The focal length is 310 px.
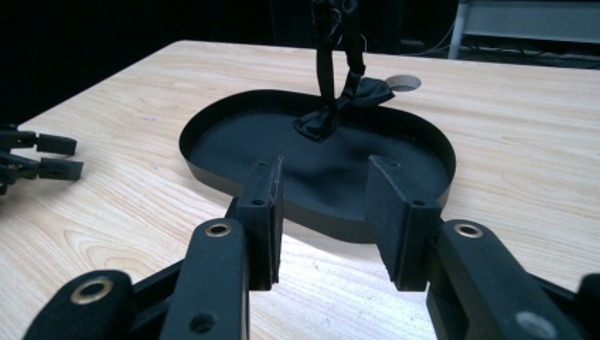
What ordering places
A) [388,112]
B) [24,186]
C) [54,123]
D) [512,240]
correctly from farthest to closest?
1. [54,123]
2. [24,186]
3. [388,112]
4. [512,240]

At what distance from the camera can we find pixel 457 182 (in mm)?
279

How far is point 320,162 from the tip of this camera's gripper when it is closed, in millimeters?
212

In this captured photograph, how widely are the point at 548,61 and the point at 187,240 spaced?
1978mm

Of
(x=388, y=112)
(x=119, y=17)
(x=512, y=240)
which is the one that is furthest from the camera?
(x=119, y=17)

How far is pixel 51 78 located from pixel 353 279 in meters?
1.262

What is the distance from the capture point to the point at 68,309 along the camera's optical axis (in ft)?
0.164

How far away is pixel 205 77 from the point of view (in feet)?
1.770

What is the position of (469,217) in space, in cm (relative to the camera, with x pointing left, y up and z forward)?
(-13.8, -3.9, 24.9)

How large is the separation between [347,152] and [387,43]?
1.544 metres

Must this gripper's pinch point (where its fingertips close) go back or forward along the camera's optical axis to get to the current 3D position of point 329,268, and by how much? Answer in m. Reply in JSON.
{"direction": "forward", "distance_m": 0.124}

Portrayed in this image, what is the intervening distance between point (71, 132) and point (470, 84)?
0.572m

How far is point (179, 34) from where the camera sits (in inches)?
55.58

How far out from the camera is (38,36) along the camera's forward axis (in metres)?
0.985

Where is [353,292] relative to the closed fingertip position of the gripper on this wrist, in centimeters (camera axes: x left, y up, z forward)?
(-2.9, -8.1, 10.7)

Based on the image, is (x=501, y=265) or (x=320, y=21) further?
(x=320, y=21)

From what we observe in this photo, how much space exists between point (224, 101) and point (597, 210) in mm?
388

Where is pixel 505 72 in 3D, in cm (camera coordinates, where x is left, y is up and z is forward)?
(-27.2, 12.7, 40.2)

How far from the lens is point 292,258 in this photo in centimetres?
24.7

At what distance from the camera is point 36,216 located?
33.1cm

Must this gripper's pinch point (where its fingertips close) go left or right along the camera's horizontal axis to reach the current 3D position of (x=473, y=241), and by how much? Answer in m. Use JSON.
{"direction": "right", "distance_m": 0.028}

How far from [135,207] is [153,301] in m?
0.291

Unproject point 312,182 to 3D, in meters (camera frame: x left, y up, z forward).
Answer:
(-0.012, -0.012, 0.303)

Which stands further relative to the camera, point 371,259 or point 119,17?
point 119,17

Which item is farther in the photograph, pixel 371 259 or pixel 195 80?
pixel 195 80

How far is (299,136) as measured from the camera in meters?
0.361

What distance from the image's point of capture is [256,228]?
0.074 m
